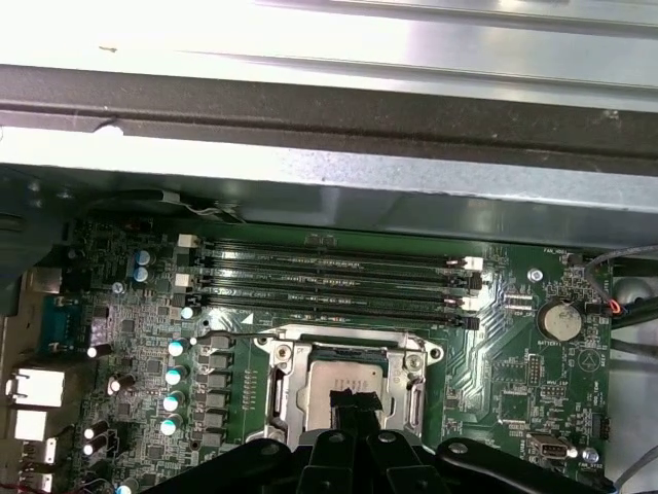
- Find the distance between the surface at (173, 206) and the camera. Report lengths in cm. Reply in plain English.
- The surface at (173, 206) appears at a camera distance of 20.3 centimetres.
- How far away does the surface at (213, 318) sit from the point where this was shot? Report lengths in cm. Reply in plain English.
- From the viewpoint of this photo, the surface at (213, 318) is 22.2 centimetres away.
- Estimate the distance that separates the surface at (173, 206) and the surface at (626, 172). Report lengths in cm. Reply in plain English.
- Straight-line distance, the surface at (173, 206) to the surface at (626, 172): 18.5 centimetres.
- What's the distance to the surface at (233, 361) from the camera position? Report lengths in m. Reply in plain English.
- The distance from the camera to the surface at (233, 361) is 0.221 metres.
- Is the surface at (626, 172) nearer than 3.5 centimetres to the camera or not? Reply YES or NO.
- NO
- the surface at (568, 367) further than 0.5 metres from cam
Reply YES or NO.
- NO
